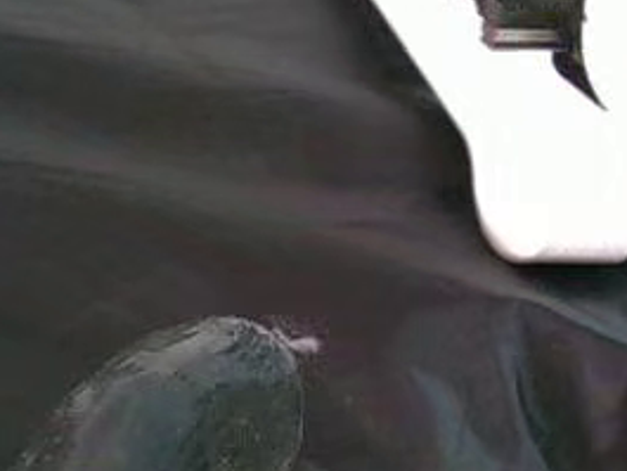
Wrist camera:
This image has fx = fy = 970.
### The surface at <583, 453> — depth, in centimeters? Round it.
approx. 27 cm

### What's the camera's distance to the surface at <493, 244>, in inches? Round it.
approx. 12 in

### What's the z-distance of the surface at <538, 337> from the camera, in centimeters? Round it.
approx. 28 cm

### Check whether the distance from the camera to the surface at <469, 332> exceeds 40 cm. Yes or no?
no

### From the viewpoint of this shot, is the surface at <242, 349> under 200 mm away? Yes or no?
yes

